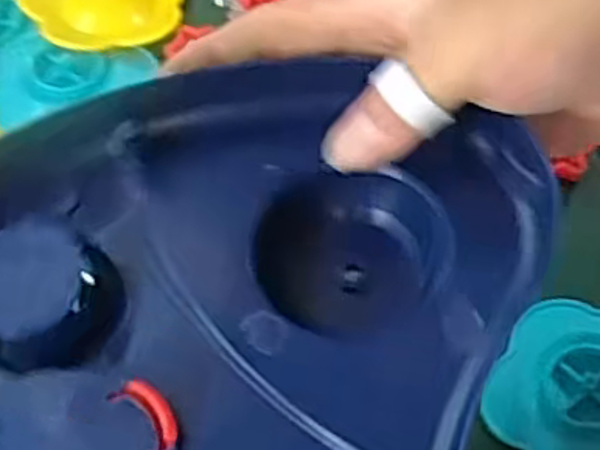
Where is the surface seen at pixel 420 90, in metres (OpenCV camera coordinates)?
(0.033, -0.037, 0.259)

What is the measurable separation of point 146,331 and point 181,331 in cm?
1.0

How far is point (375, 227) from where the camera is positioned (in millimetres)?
298

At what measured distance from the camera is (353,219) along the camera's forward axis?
0.981 ft

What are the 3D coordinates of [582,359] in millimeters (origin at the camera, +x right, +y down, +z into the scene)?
(112, 54, 371)

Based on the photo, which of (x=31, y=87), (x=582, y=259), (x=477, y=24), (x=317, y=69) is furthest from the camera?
(x=31, y=87)

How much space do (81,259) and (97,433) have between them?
0.047 meters

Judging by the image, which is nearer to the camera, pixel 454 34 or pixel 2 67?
pixel 454 34

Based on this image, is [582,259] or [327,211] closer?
[327,211]

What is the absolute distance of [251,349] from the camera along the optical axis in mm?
263

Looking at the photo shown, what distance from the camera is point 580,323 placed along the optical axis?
38.0 centimetres

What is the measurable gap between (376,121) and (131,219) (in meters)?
0.080

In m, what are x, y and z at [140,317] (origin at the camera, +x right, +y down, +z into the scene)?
(-0.045, 0.026, 0.276)

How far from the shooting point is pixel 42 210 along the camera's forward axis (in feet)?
0.974

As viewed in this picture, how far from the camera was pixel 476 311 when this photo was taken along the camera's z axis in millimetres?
261

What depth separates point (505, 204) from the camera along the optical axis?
26.8cm

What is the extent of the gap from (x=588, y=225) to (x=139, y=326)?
8.36 inches

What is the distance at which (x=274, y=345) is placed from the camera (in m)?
0.263

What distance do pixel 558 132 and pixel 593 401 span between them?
0.128 meters

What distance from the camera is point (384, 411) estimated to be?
0.826ft

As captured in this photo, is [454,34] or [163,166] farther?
[163,166]

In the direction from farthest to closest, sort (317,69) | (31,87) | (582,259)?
(31,87) → (582,259) → (317,69)

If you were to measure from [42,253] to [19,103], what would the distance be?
0.219m
